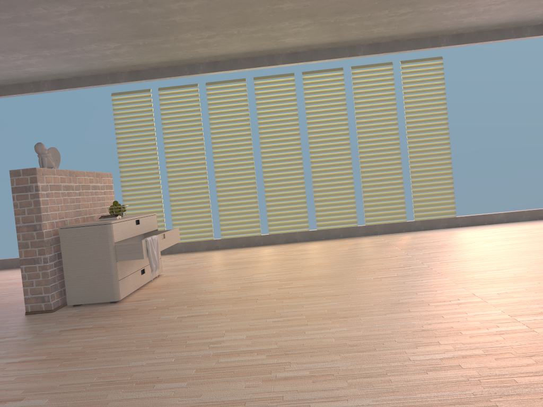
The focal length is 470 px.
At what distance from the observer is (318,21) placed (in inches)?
199

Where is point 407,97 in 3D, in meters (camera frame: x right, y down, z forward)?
(1.76, -1.38, 6.09)

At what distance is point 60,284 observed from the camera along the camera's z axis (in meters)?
3.56

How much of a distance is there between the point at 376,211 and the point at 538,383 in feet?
15.2

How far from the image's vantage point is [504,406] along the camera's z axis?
4.77ft

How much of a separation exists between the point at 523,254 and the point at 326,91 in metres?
3.24

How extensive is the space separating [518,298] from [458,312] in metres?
0.43

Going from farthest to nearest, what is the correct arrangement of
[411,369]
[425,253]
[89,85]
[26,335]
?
[89,85] → [425,253] → [26,335] → [411,369]

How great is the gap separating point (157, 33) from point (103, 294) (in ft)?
9.28

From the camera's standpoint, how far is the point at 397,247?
492 centimetres

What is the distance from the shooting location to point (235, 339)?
237 cm

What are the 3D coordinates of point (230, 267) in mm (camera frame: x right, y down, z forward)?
(-409, 636, 4677)

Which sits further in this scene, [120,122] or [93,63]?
[120,122]

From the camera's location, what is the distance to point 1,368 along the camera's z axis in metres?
2.29

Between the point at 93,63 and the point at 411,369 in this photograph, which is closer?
the point at 411,369

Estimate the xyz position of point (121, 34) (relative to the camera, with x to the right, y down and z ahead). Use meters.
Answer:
(-1.54, -1.74, 4.85)

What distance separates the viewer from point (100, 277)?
350 centimetres

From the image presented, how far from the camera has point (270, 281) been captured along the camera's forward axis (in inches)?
149

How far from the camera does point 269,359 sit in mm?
2054

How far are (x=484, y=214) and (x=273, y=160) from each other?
2.82 meters

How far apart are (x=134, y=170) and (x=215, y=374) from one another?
4.79m

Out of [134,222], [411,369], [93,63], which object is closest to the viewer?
[411,369]

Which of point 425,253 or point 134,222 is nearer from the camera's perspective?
point 134,222
